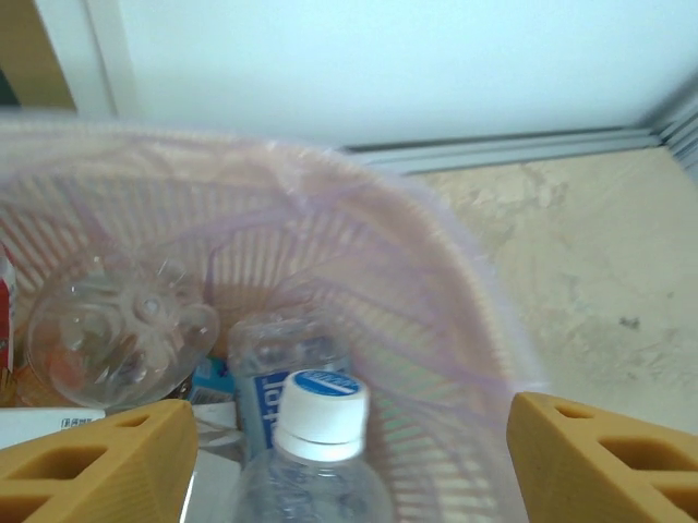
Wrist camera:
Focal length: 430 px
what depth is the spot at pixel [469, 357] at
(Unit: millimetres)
About 141 mm.
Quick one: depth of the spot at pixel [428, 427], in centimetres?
Maybe 15.3 cm.
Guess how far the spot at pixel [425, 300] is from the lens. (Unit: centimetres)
The camera is 15.4 cm from the spot at pixel [425, 300].
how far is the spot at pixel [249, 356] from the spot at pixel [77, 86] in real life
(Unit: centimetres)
I get 39.5 cm.
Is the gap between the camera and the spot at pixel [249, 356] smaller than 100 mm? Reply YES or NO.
NO.
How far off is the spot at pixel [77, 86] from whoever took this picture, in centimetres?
Around 43.1 cm.
